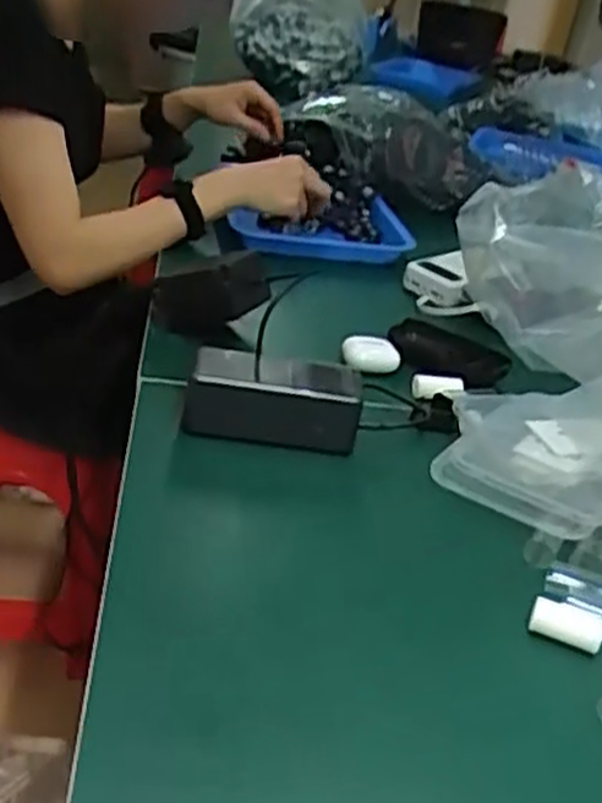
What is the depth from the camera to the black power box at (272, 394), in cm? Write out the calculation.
Edge pixels: (186, 387), (361, 412)
Physical size parallel to the image plane ≈ 13.5 cm
Size in pixels = √((361 - 186)² + (412 - 387)²) = 177 px
Focal length ≈ 890 px
Distance = focal length · physical size / size in pixels = 890 · 13.5 / 177 = 67.9 cm
